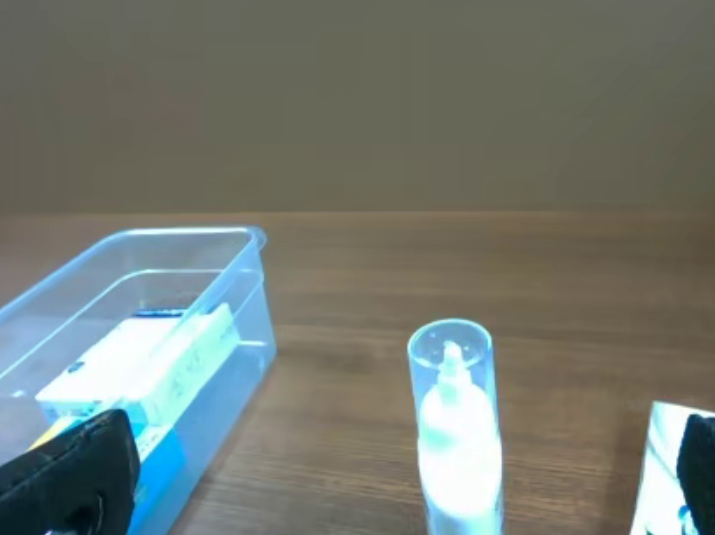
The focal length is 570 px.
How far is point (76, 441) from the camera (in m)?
0.078
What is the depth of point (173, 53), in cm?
61.7
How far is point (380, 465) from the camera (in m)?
0.320
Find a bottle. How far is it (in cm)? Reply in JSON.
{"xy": [450, 345], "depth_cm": 19.5}
